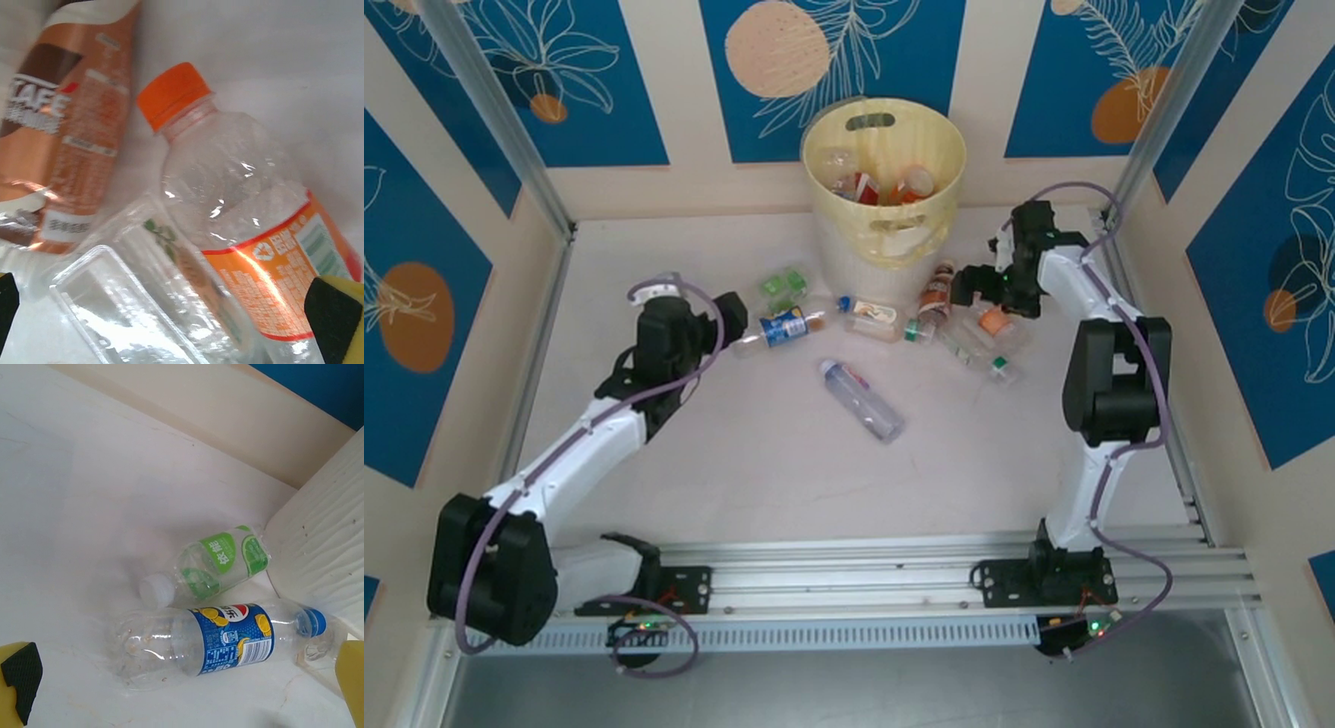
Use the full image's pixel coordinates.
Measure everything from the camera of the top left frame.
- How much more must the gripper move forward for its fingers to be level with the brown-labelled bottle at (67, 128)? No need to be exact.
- Around 5 cm.
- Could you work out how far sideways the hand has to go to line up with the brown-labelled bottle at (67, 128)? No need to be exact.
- Left 4 cm.
